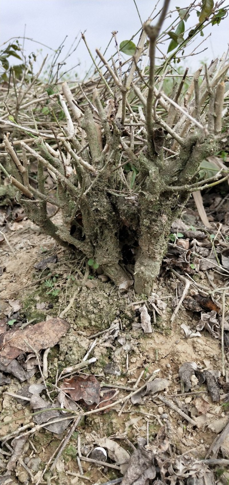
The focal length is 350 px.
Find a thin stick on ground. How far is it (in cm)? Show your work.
Position in the image: (222, 334)
Edge pixels: (222, 375), (223, 290)
Size in pixels = sqrt((223 - 222)**2 + (375 - 290)**2) = 85 px
Physical size ~ 10.5 cm
Depth = focal length * physical size / size in pixels = 350 * 10.5 / 85 = 43.2 cm
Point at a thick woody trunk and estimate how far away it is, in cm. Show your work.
Position in the image: (154, 239)
Edge pixels: (140, 293), (164, 197)
Size in pixels = sqrt((164 - 140)**2 + (293 - 197)**2) = 99 px
Physical size ~ 12.1 cm
Depth = focal length * physical size / size in pixels = 350 * 12.1 / 99 = 42.8 cm
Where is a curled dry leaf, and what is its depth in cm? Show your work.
Position in the image: (150, 389)
Edge pixels: (131, 401), (170, 380)
Size in pixels = sqrt((170 - 131)**2 + (401 - 380)**2) = 44 px
Physical size ~ 5.1 cm
Depth = focal length * physical size / size in pixels = 350 * 5.1 / 44 = 40.6 cm
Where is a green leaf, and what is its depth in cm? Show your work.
Position in the image: (176, 36)
Edge pixels: (169, 52), (183, 20)
Size in pixels = sqrt((183 - 169)**2 + (52 - 20)**2) = 35 px
Physical size ~ 4.2 cm
Depth = focal length * physical size / size in pixels = 350 * 4.2 / 35 = 42.0 cm
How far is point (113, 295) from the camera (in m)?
0.477
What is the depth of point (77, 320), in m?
0.461
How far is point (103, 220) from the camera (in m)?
0.434
